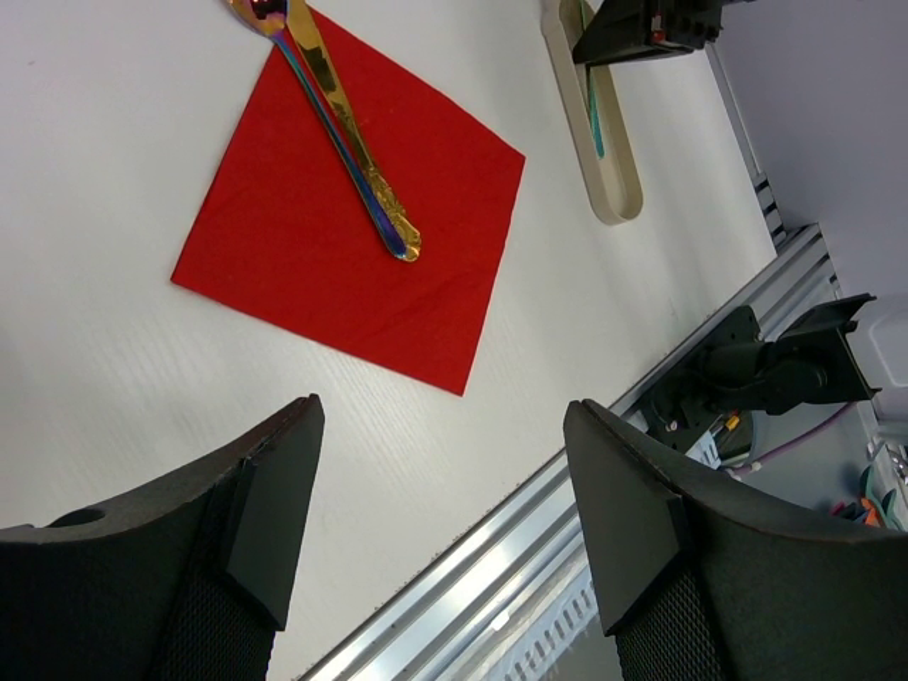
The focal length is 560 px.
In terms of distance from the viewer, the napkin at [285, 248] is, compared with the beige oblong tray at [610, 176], closer.
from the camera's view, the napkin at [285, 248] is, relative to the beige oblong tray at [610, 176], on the left.
